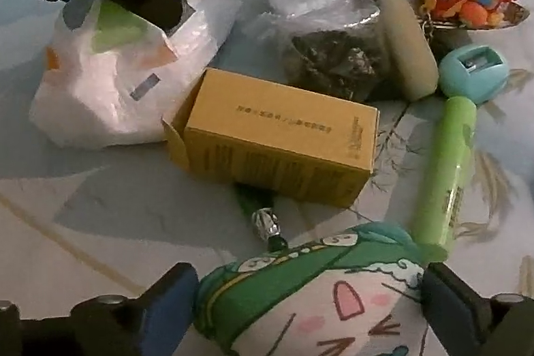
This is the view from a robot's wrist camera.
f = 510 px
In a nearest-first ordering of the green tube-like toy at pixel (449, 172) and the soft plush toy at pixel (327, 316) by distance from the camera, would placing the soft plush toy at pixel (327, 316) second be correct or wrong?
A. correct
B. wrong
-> B.
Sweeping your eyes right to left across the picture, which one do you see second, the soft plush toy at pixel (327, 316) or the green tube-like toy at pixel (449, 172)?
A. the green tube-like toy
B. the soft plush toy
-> B.
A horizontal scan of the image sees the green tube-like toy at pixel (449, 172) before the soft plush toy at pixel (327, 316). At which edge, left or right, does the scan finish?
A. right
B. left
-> B.
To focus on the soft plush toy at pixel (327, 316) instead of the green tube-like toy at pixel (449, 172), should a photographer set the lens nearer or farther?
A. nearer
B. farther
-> A.
